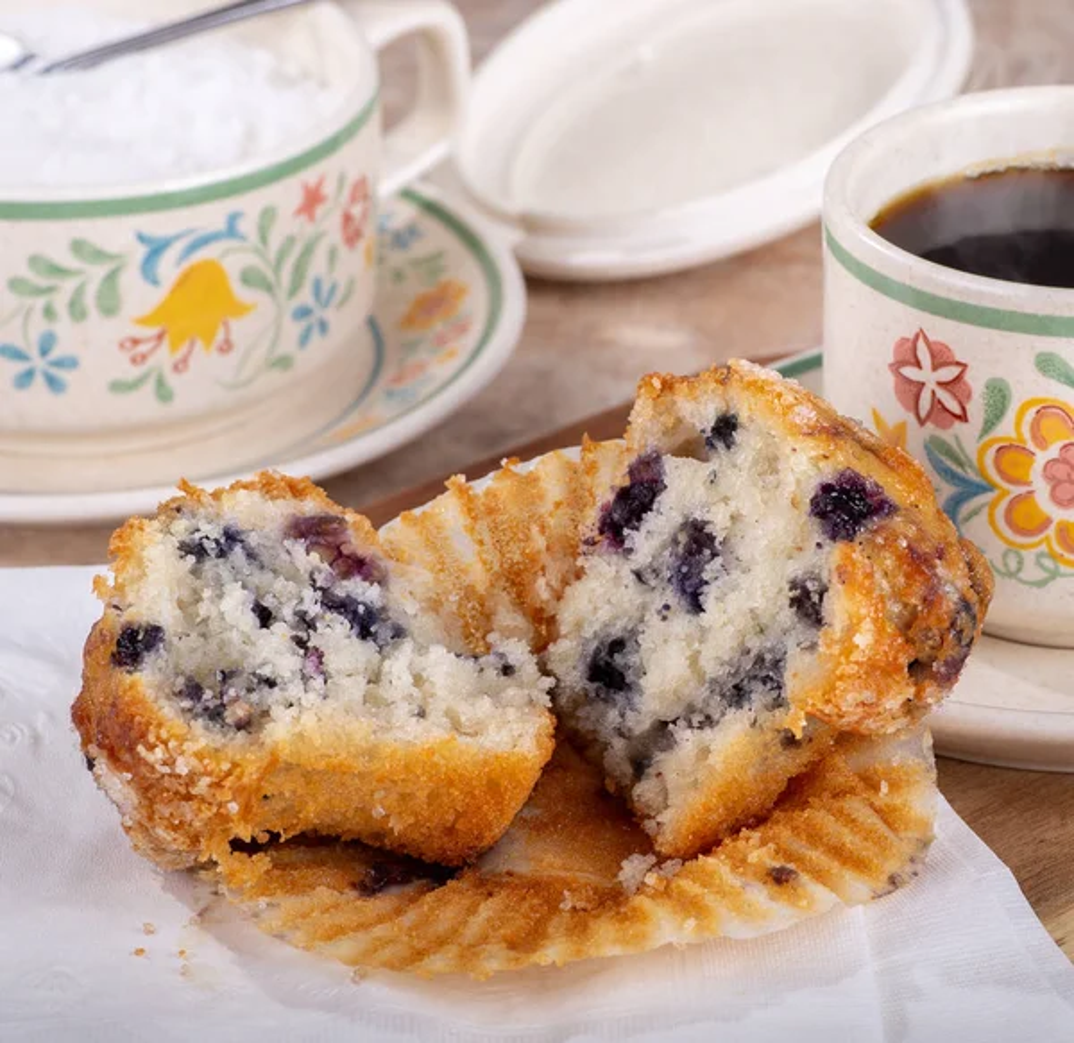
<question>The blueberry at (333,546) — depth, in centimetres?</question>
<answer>34.0 centimetres</answer>
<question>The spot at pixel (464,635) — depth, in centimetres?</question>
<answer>34.7 centimetres</answer>
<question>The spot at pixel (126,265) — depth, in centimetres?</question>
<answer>41.4 centimetres</answer>
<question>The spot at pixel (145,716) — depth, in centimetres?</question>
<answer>30.9 centimetres</answer>
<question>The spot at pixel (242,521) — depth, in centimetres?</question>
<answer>33.7 centimetres</answer>
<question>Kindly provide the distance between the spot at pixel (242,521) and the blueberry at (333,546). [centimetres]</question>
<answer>1.3 centimetres</answer>
